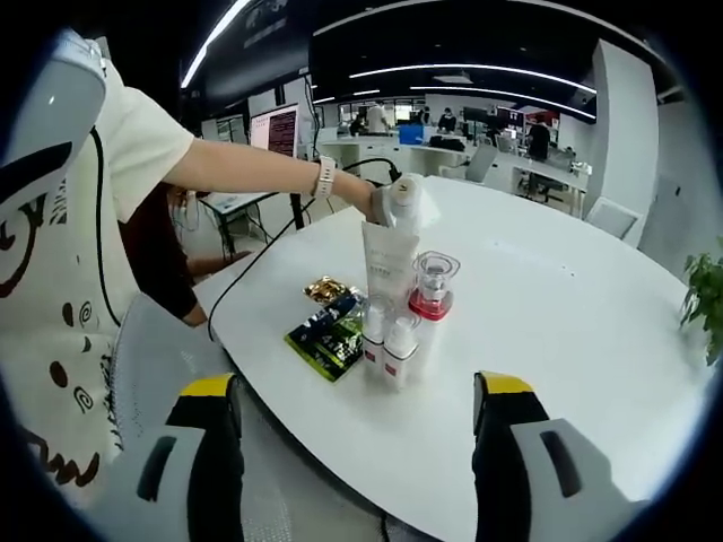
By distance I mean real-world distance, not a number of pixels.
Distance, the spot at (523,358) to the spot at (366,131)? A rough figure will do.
468 cm

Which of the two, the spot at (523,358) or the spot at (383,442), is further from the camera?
the spot at (523,358)

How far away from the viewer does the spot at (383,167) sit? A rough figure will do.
270 cm

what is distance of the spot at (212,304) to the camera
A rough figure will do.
42 cm

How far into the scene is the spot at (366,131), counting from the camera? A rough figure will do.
402 cm

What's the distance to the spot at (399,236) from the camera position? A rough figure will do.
21 cm

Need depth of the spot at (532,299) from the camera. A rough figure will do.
37 cm

